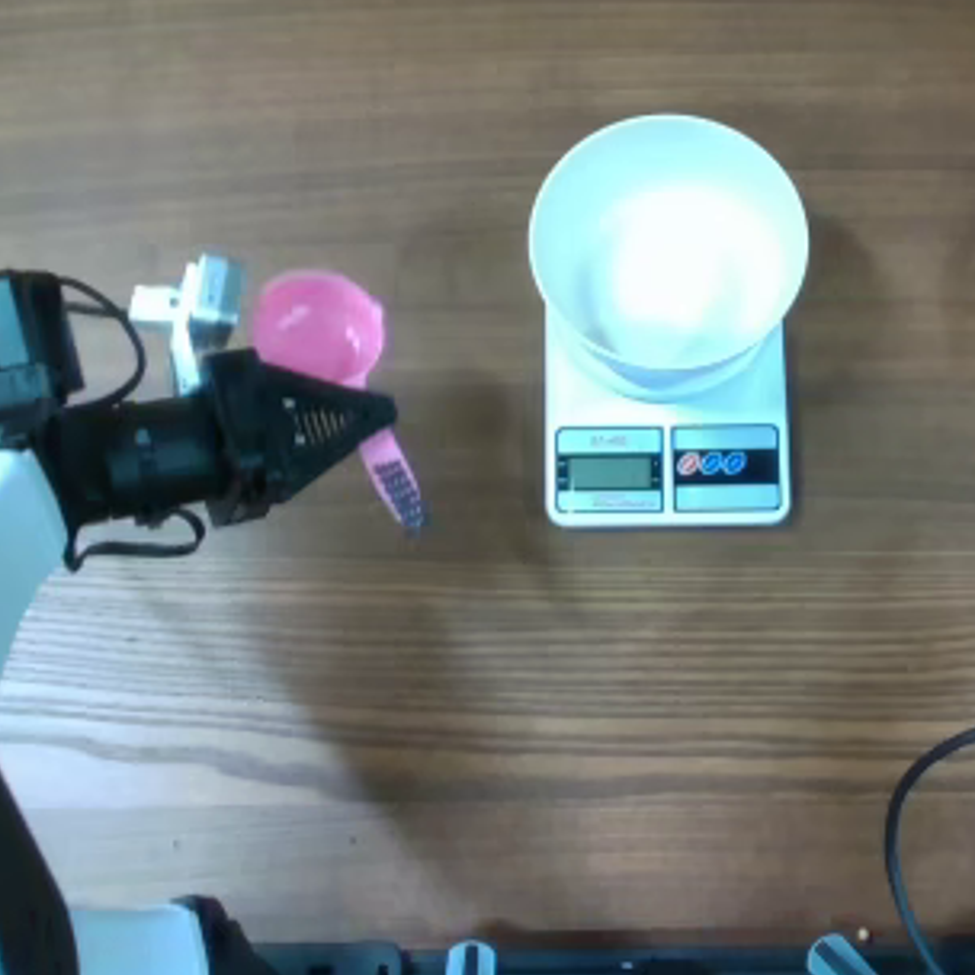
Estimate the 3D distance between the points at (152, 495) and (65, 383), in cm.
6.8
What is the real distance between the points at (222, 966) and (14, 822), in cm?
26.5
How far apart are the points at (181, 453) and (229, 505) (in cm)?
4.4
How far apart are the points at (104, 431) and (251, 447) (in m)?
0.073
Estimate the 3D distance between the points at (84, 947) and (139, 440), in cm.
25.5
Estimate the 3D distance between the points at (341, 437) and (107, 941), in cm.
28.7
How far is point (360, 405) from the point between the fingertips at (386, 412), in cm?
1.7
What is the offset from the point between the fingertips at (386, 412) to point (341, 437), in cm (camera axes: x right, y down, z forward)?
-2.0, 1.4, -2.5
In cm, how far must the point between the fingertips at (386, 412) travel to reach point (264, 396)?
7.4
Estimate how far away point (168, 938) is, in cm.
65.6
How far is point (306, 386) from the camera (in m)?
0.777
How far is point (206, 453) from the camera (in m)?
0.734
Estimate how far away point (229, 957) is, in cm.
69.9
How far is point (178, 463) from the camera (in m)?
0.728
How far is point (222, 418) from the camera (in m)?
0.717
